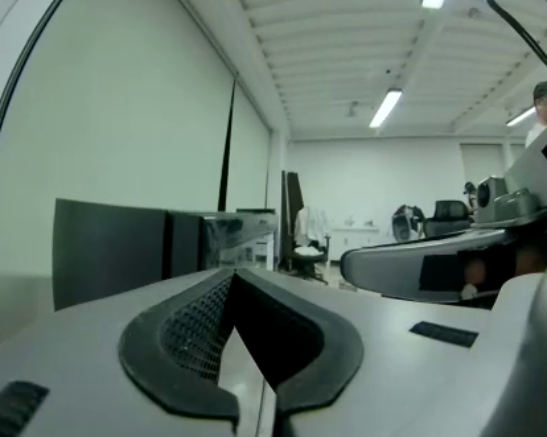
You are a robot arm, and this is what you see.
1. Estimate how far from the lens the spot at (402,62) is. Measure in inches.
That's 81.2 inches.
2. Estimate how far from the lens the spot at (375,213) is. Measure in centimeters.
Maybe 449.3 centimeters.
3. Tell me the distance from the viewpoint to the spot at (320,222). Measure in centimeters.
I'd say 389.4 centimeters.
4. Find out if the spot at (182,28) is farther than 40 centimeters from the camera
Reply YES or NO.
YES.
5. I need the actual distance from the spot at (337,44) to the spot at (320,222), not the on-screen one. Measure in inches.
roughly 115.7 inches
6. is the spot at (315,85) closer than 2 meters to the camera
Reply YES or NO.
NO.
